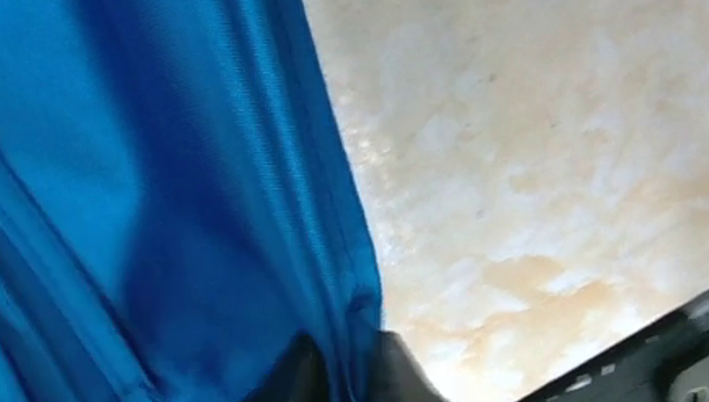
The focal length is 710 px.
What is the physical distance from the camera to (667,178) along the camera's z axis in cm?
23.6

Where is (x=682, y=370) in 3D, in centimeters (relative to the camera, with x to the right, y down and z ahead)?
(11.7, 6.0, 24.9)

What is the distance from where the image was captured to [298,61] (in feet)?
0.555

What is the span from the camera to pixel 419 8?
0.633ft

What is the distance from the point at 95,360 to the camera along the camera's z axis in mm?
173

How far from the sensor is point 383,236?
0.670 feet

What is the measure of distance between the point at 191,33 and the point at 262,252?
4.9cm

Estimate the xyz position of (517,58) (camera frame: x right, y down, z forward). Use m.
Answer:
(0.046, -0.041, 0.207)

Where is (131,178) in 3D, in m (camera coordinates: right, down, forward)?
(-0.053, -0.005, 0.168)

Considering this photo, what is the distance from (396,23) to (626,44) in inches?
3.01

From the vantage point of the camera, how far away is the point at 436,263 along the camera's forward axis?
213 mm

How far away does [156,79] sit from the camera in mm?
158

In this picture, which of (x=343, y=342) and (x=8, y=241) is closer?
(x=343, y=342)

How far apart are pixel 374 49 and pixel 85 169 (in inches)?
3.15

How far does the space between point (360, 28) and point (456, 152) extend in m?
0.046

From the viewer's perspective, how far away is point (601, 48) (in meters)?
0.216

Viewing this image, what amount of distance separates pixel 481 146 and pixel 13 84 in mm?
124

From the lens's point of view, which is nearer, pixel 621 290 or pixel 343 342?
pixel 343 342

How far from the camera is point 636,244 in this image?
238 millimetres

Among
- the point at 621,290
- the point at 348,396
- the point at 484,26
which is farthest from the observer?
the point at 621,290

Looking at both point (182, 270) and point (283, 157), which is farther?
point (182, 270)

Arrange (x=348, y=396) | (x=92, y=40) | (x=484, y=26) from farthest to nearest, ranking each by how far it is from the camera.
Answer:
(x=484, y=26), (x=92, y=40), (x=348, y=396)

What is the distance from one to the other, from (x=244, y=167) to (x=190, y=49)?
0.087 feet
